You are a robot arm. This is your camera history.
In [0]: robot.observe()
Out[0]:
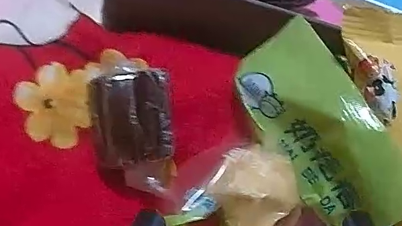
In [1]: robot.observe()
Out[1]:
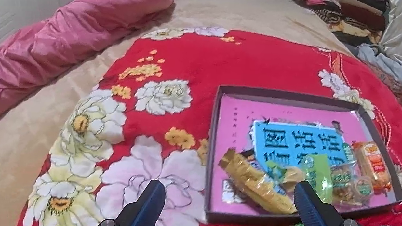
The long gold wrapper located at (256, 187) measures 32mm across.
